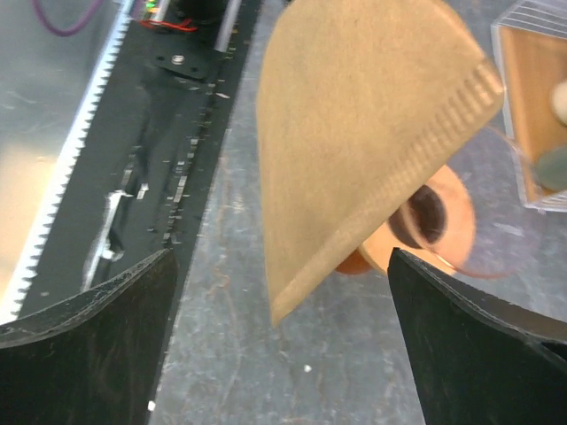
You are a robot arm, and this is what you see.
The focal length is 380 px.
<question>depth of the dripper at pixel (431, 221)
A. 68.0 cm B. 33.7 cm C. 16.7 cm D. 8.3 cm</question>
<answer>B</answer>
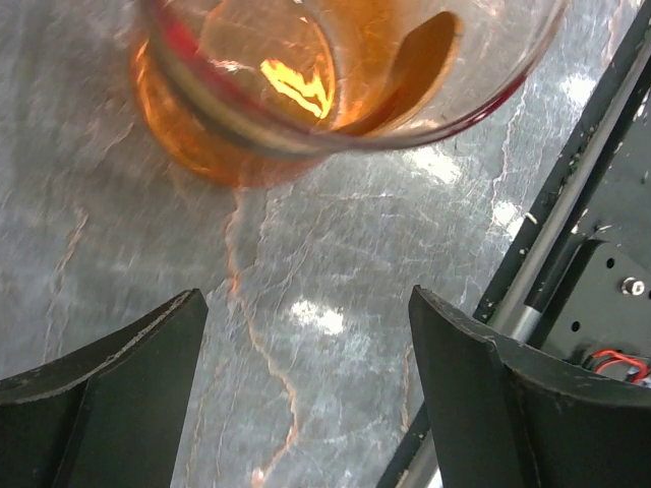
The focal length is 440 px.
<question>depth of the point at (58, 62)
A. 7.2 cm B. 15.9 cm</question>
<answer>B</answer>
